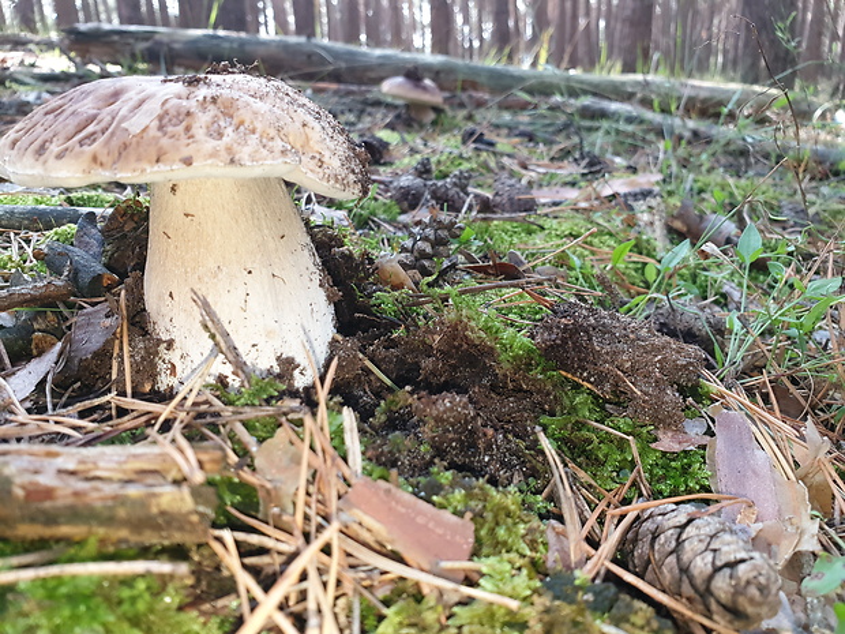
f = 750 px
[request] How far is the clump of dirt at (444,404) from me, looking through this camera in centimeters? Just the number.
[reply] 28.5
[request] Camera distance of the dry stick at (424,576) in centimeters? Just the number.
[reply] 23.0
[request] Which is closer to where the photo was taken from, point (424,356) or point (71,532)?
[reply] point (71,532)
